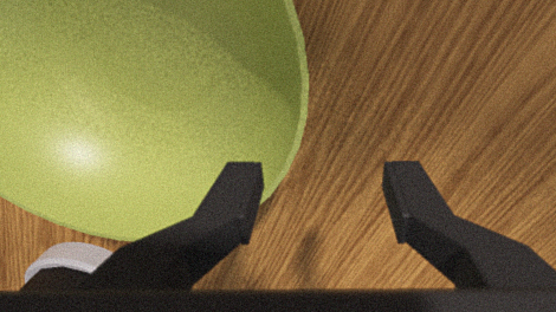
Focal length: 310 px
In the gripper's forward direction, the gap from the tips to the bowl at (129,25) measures 0.097 m.
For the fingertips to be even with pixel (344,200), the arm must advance 0.097 m.
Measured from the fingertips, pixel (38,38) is 0.186 m away.
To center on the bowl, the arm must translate left.
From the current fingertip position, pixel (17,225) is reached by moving 0.256 m left, 0.125 m down and 0.107 m forward.
